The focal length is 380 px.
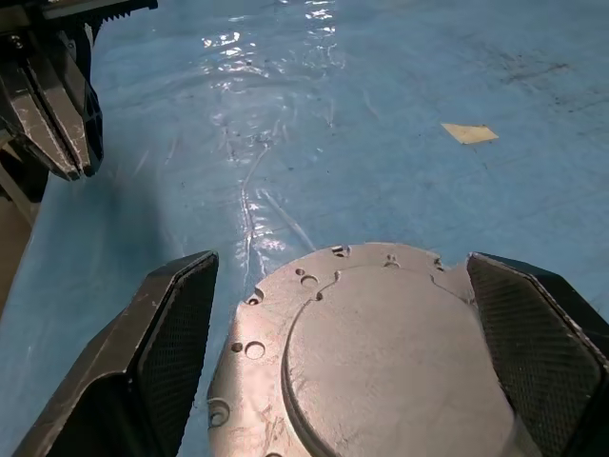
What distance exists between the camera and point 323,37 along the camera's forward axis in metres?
0.365

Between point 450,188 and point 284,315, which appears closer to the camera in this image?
point 284,315

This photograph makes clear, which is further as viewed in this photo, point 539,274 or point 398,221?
point 398,221

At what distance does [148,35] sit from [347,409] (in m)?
0.482

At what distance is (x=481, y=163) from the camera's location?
214 millimetres

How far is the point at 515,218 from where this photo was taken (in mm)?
183

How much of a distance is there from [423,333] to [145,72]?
37.2 centimetres

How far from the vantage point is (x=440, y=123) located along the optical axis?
24.5cm

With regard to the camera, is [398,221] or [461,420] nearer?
[461,420]

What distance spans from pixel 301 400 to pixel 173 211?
0.544 feet

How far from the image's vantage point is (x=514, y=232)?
178mm

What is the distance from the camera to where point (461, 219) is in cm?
18.8

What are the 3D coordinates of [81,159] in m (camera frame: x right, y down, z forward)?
(-0.070, -0.022, 0.119)

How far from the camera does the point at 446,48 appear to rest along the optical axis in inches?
12.56

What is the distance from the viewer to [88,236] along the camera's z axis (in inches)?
8.35

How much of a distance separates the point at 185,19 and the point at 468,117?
37.3cm

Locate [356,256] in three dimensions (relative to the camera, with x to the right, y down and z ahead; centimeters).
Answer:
(1.6, 0.8, 10.5)
